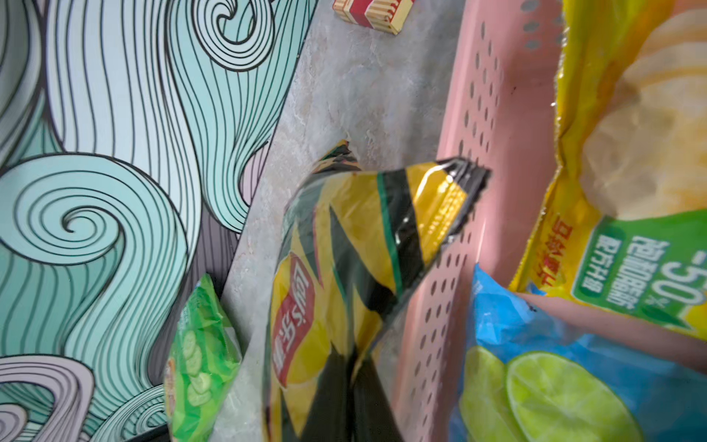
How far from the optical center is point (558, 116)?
0.372ft

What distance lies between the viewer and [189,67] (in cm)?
30.2

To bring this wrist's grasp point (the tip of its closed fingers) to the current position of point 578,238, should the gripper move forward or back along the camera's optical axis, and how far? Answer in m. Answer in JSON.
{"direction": "forward", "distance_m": 0.018}

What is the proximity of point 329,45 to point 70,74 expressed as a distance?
0.889 ft

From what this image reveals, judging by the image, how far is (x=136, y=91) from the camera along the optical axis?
283 mm

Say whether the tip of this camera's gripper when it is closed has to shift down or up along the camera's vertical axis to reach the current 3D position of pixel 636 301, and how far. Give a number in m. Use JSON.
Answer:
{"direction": "up", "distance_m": 0.021}

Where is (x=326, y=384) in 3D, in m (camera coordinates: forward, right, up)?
(0.069, -0.006, -0.041)

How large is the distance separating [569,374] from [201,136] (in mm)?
423

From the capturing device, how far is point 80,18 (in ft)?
0.773

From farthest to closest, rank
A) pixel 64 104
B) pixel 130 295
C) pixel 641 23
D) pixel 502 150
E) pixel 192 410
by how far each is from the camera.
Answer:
1. pixel 130 295
2. pixel 192 410
3. pixel 64 104
4. pixel 502 150
5. pixel 641 23

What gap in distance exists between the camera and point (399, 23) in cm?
23.9

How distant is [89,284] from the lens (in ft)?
1.117

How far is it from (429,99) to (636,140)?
159mm

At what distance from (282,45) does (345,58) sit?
0.120m

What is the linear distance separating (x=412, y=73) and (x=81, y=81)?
335 mm

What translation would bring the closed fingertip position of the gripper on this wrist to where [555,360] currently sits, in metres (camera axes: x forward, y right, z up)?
(0.024, 0.099, -0.010)

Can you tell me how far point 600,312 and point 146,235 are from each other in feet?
1.602

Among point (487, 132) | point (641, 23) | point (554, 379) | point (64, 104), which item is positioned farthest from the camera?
point (64, 104)

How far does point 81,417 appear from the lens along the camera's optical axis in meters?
0.418

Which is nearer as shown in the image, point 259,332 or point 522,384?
point 522,384

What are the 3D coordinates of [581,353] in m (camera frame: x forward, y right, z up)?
(0.121, 0.114, -0.059)

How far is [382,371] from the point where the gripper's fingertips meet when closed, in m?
0.160

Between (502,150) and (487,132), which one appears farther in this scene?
(502,150)

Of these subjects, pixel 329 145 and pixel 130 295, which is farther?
pixel 130 295

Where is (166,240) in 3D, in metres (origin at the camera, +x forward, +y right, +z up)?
(0.378, -0.278, -0.022)

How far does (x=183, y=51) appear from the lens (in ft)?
0.959

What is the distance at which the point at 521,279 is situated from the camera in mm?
152
